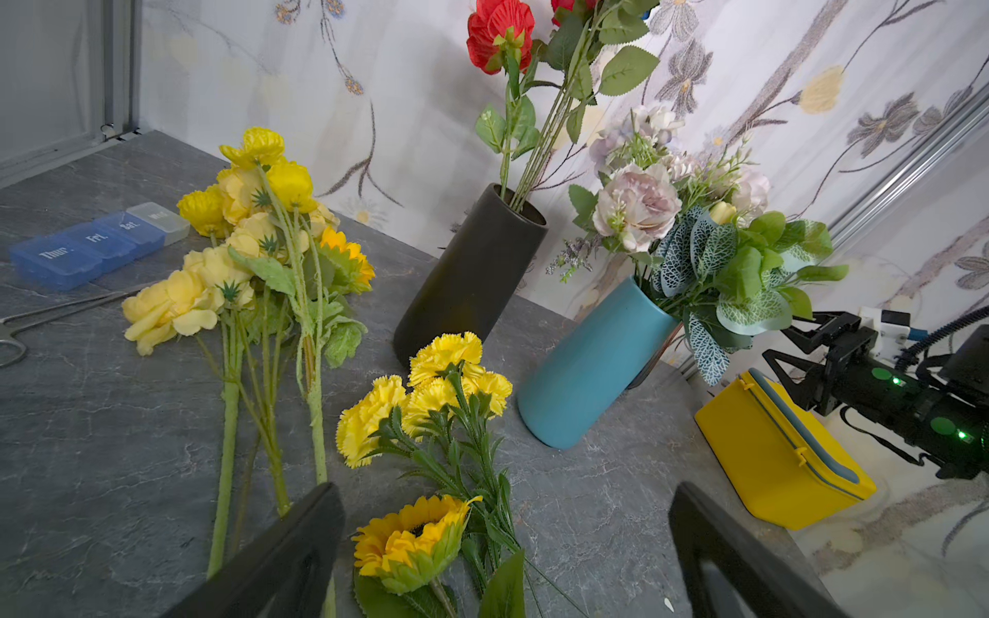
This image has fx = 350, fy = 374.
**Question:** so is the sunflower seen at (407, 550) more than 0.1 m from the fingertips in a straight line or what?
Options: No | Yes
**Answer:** Yes

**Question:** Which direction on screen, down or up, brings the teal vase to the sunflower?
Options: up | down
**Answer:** down

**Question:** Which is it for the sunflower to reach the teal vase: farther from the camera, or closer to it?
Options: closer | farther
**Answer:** farther

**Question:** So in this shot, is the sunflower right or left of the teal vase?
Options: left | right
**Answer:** left

